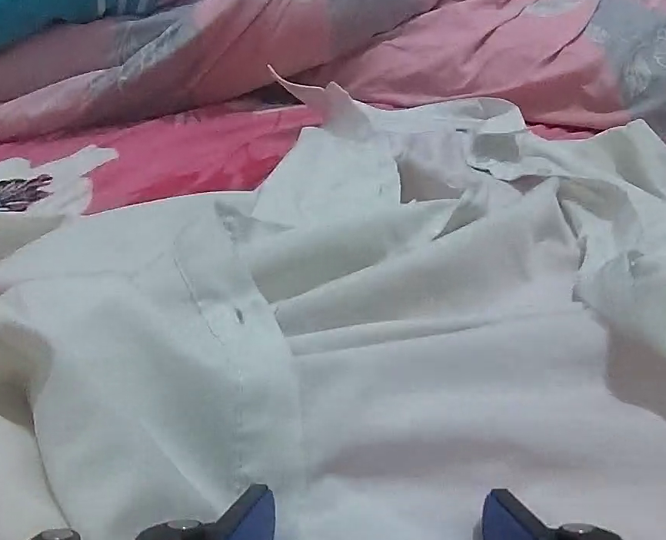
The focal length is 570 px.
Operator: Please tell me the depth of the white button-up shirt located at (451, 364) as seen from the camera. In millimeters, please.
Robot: Depth: 186 millimeters.
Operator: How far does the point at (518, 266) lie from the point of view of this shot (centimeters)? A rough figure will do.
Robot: Close to 25 centimeters.
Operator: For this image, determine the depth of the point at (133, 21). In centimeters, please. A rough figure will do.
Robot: Roughly 57 centimeters from the viewpoint.
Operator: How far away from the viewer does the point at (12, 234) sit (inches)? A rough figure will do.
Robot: Somewhere near 12 inches.
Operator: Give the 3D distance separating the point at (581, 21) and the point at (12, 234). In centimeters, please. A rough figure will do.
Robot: Approximately 68 centimeters.
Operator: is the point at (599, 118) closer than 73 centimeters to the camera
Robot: yes
